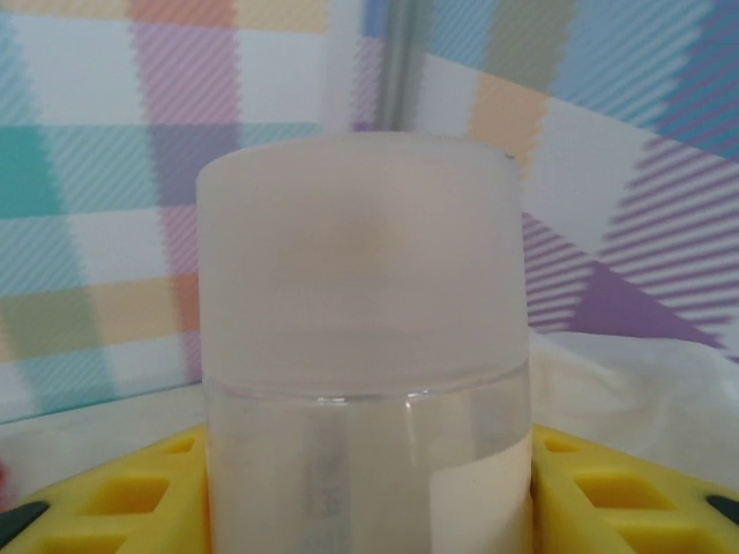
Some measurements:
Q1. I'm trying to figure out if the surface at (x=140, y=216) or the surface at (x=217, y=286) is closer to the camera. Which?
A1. That would be the surface at (x=217, y=286).

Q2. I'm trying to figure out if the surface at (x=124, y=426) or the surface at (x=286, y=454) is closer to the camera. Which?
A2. That would be the surface at (x=286, y=454).

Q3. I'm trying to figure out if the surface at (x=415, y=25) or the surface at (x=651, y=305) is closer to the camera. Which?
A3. That would be the surface at (x=651, y=305).

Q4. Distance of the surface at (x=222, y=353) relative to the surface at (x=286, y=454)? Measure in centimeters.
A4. Close to 1.8 centimetres.

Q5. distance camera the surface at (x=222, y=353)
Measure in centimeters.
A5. Roughly 6.8 centimetres from the viewpoint.

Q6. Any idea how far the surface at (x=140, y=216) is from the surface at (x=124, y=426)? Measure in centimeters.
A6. Looks like 25.9 centimetres.

